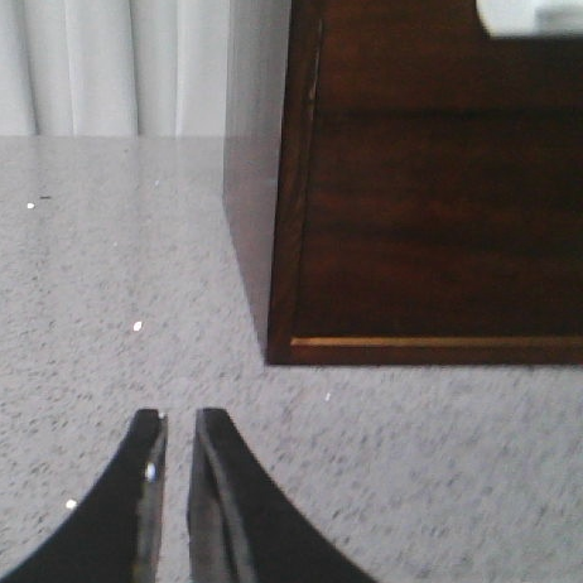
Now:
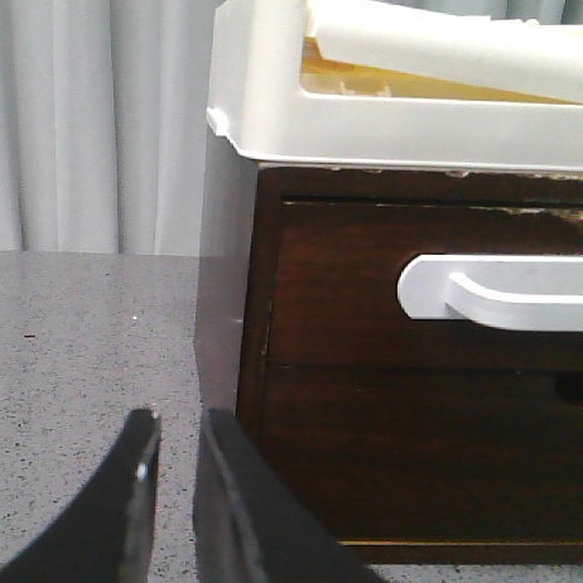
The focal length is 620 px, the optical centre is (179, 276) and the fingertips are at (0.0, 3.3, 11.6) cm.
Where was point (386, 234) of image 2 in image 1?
out of view
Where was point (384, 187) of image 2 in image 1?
out of view
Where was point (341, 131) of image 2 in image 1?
out of view
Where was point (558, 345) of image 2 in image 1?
out of view
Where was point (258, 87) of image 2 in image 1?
out of view
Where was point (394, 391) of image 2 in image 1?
[466, 143]
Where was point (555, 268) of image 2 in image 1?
out of view
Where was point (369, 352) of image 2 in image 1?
[438, 90]
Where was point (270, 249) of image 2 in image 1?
out of view
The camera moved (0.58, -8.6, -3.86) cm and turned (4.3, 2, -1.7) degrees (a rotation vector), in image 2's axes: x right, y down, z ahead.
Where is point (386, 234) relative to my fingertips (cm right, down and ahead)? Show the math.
Same point in image 1: out of view, so can't triangulate
Depth ≈ 27.0 cm
Right of the camera = (x − centre x) × depth / focal length = (386 − 179) × 27.0 / 620 = 9.0 cm
Down from the camera = (y − centre y) × depth / focal length = (234 − 276) × 27.0 / 620 = -1.8 cm
Offset = (right, down, depth) − fingertips = (9.0, -1.8, 27.0) − (0.0, 3.3, 11.6) = (9.0, -5.1, 15.4) cm
If I closed now, would that point be between the fingertips? no
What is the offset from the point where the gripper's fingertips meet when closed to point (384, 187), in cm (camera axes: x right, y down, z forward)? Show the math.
Same point in image 1: out of view, so can't triangulate
Depth ≈ 26.5 cm
Right of the camera = (x − centre x) × depth / focal length = (384 − 179) × 26.5 / 620 = 8.8 cm
Down from the camera = (y − centre y) × depth / focal length = (187 − 276) × 26.5 / 620 = -3.8 cm
Offset = (right, down, depth) − fingertips = (8.8, -3.8, 26.5) − (0.0, 3.3, 11.6) = (8.8, -7.1, 14.9) cm
If I closed now, would that point be between the fingertips? no
